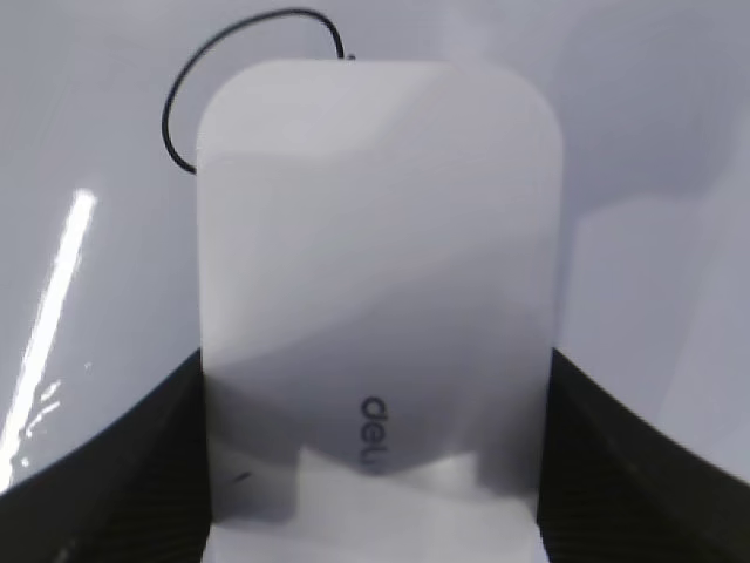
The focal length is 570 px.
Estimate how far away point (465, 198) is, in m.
0.099
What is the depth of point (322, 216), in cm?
9.9
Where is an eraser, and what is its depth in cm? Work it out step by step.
Pixel: (375, 258)
Opposite edges: (200, 311), (554, 311)
Span in the image = 554 - 200 = 354 px
Actual span ≈ 6.3 cm
Depth = focal length · actual span / span in the image = 570 · 6.3 / 354 = 10.1 cm
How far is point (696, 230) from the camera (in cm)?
18.5
